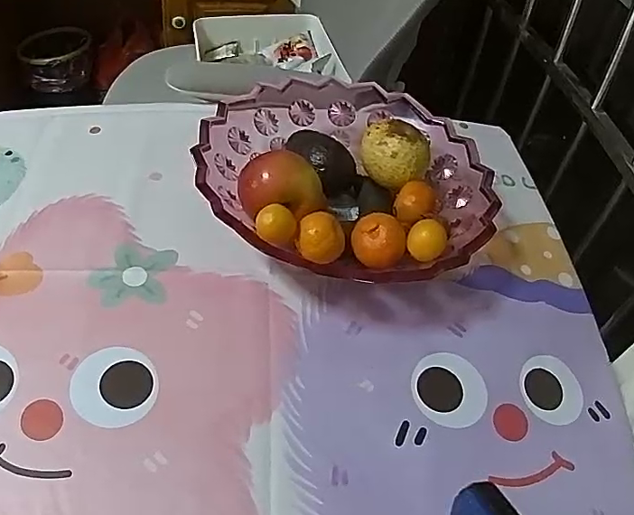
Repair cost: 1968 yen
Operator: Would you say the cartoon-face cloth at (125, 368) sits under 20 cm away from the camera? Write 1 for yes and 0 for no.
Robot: 0
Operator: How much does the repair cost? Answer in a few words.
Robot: 1968 yen
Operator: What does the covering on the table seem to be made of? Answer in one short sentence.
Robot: It seems to be made of printed fabric or a thin plastic sheet.
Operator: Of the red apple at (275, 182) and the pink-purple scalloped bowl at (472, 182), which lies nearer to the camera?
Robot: red apple
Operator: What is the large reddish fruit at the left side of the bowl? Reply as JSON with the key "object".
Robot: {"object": "apple"}
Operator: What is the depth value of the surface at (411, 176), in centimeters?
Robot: 50.8
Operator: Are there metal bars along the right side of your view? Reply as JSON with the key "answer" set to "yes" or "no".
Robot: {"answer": "yes"}
